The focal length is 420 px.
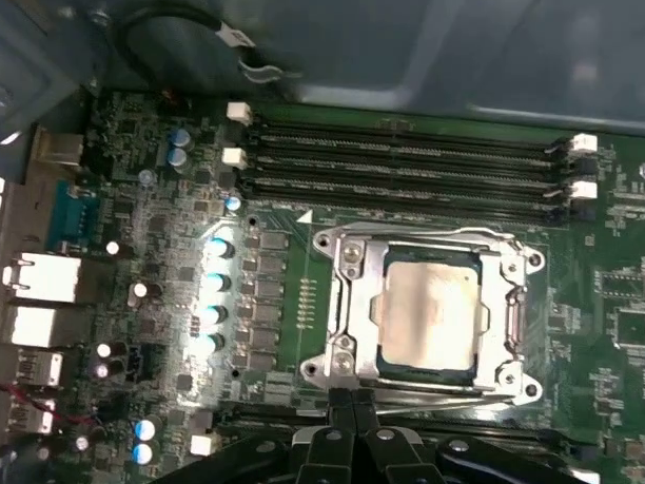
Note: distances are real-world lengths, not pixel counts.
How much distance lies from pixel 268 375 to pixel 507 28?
0.156 meters

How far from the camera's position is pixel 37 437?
163mm

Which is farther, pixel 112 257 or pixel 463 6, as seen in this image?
pixel 112 257

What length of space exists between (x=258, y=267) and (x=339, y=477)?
4.16 inches

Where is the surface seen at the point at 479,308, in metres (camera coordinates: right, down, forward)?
(0.066, 0.028, 0.174)

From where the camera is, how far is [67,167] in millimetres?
169

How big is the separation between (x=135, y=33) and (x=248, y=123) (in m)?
0.053

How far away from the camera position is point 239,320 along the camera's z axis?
0.589ft

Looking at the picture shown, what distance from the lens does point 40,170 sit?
6.49 inches

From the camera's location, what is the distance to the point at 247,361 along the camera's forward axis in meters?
0.176

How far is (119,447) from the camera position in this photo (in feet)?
0.566

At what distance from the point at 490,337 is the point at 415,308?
0.034 meters

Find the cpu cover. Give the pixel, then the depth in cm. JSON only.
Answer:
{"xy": [352, 306], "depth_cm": 17.6}

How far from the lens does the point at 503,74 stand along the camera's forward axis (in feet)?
0.523

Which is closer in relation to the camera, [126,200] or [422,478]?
[422,478]

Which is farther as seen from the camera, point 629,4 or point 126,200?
point 126,200

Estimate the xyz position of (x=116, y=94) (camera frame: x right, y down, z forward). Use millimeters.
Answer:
(-96, -69, 194)

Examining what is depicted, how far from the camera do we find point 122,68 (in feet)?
0.565
